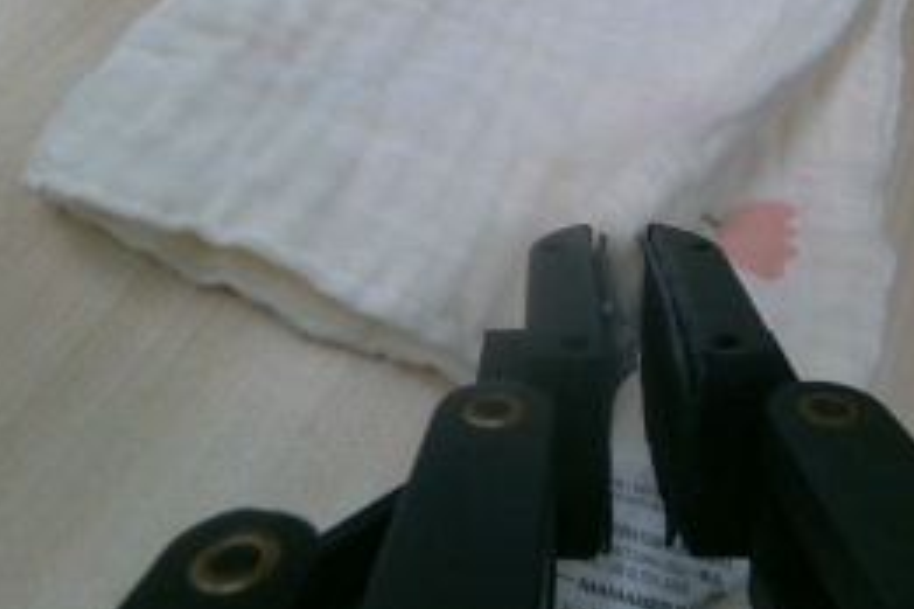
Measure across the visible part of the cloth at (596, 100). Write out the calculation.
True size ≈ 15.9 cm
Opposite edges: (72, 96), (898, 103)
Apparent size = √((898 - 72)² + (103 - 96)²) = 826 px
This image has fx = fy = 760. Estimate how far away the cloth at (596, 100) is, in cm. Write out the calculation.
Distance from the camera = focal length × true size / apparent size = 760 × 15.9 / 826 = 14.6 cm
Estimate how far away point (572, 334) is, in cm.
8.0
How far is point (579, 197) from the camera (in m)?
0.12
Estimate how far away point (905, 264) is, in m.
0.14
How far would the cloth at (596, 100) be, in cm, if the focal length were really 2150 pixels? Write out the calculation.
Distance from the camera = focal length × true size / apparent size = 2150 × 15.9 / 826 = 41.4 cm
